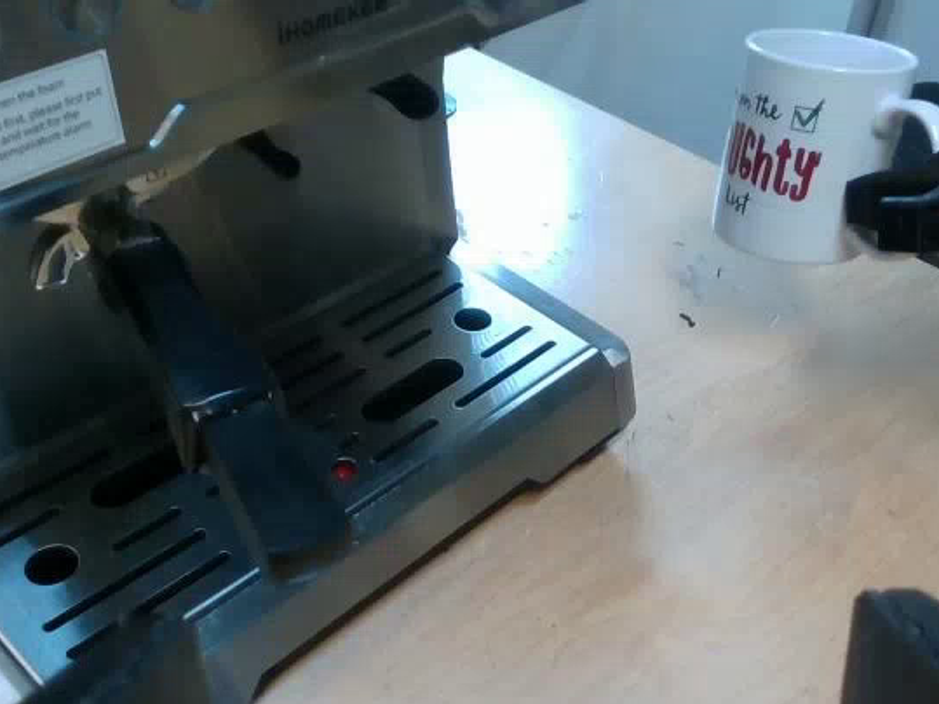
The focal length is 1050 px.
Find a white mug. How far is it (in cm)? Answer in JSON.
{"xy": [807, 148], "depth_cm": 48.8}
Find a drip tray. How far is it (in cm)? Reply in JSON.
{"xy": [502, 358], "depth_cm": 49.3}
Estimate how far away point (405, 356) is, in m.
0.488
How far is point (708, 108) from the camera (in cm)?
148.5
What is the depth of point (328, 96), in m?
0.297
